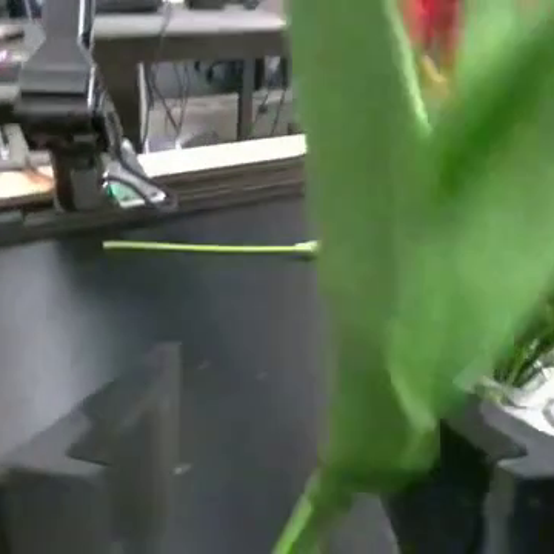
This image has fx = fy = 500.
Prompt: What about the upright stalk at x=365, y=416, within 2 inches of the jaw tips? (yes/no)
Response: yes

